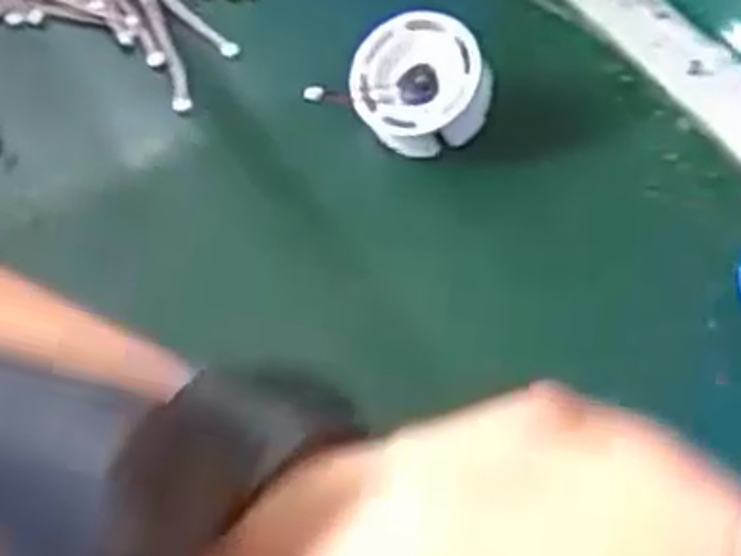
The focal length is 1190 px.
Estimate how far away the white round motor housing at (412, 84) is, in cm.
50.2
